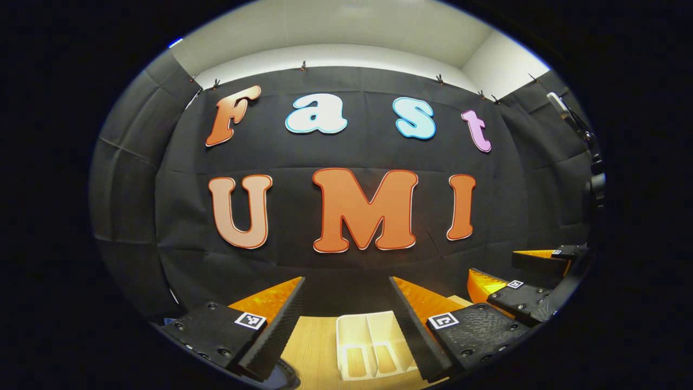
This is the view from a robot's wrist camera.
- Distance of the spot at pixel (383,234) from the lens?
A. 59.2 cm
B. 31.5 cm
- A
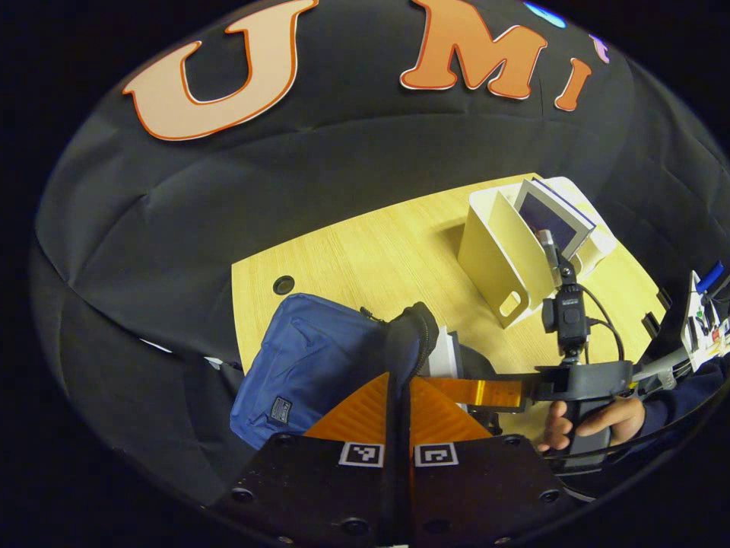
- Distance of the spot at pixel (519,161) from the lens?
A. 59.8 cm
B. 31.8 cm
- A
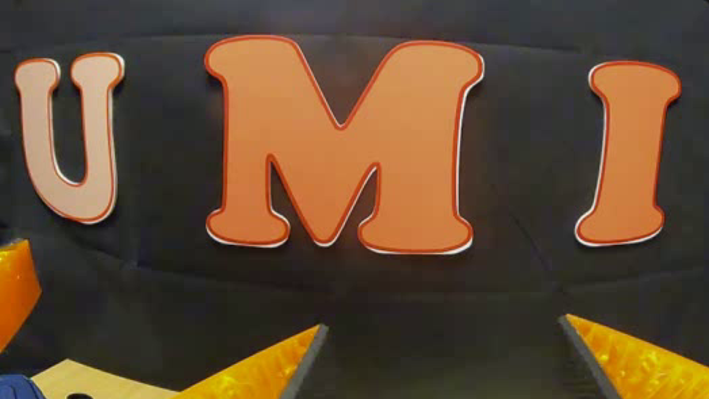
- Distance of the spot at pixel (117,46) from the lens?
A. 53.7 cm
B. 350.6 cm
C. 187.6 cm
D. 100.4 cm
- A
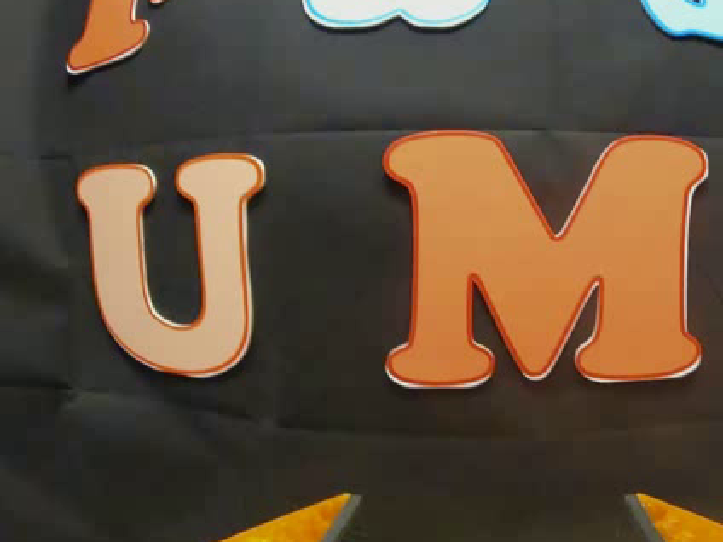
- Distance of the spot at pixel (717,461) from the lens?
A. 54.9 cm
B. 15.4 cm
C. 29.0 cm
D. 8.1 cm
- A
